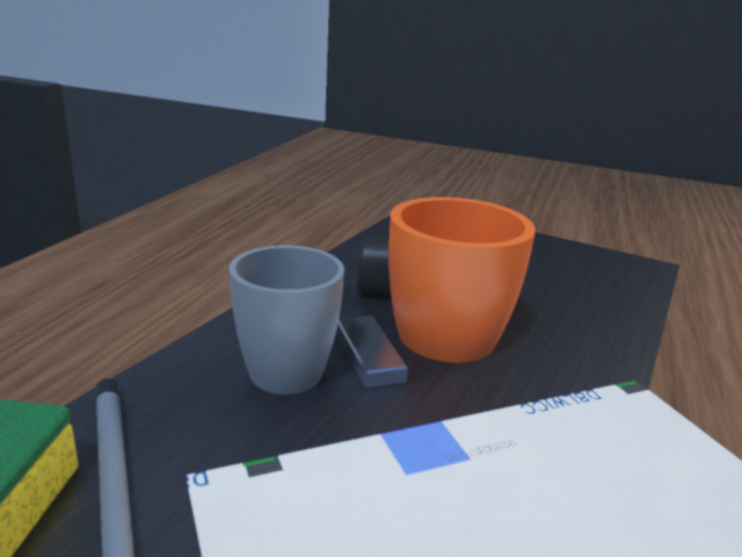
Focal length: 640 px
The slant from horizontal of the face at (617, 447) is 0°.
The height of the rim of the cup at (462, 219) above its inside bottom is 0.062 meters.
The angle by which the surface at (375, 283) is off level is 86°.
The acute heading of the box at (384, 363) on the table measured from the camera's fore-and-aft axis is 20°.
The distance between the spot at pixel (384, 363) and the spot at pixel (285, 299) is 0.063 meters.
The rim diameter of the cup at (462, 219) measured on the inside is 0.060 meters.
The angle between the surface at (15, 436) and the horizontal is 0°.
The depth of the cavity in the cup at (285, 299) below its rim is 0.046 meters.
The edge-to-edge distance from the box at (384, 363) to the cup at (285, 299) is 0.013 meters.
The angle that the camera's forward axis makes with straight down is 65°.
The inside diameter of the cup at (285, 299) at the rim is 0.043 meters.
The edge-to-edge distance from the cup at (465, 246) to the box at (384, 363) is 0.009 meters.
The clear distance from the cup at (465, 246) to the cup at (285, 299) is 0.031 meters.
